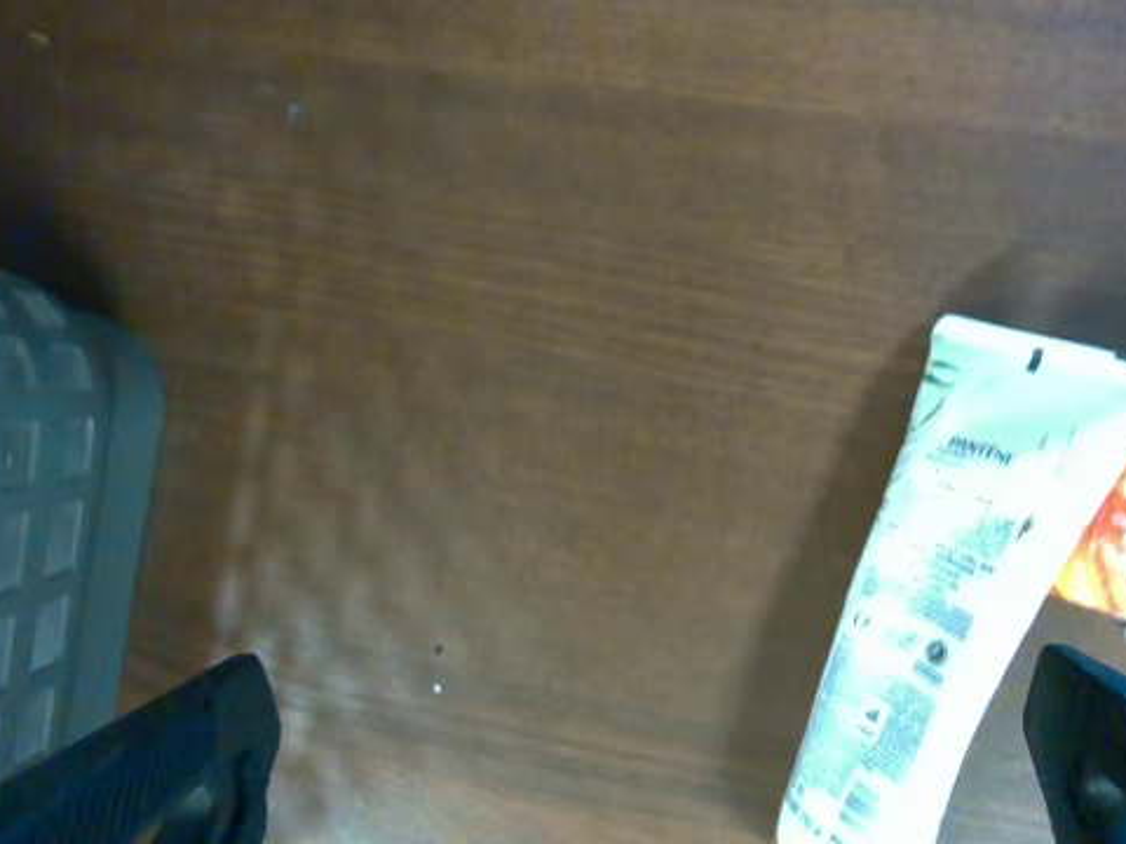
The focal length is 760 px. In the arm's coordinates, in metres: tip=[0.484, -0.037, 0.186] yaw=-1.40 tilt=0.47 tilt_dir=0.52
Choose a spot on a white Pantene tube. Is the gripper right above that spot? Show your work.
White Pantene tube: pixel (1038, 406)
Going straight down, the gripper lands at: (741, 505)
Error right in the image ~ 0.093 m
Error up in the image ~ 0.038 m
Image right, in the arm's axes = (cos(yaw), sin(yaw)) = (cos(-1.40), sin(-1.40)) = (0.170, -0.985)
Image up, in the arm's axes = (-sin(yaw), cos(yaw)) = (0.985, 0.170)
Move = error right * image right + error up * image up = 0.093 * (0.170, -0.985) + 0.038 * (0.985, 0.170) = (0.053, -0.085) m
Goal = tip + move = (0.484, -0.037) + (0.053, -0.085) = (0.537, -0.122) m
Length of the move = sqrt(0.053**2 + (-0.085)**2) = 0.100 m
Lined up (within 0.02 m)? 0.100 >= 0.02, so no
